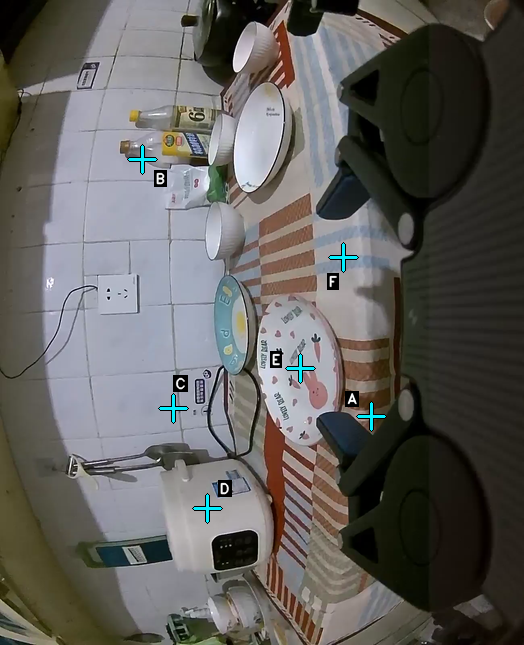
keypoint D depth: 18 inches
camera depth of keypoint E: 16 inches
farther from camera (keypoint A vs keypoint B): Keypoint B
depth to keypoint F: 13 inches
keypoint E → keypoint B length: 23 inches
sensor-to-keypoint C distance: 27 inches
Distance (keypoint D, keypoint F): 18 inches
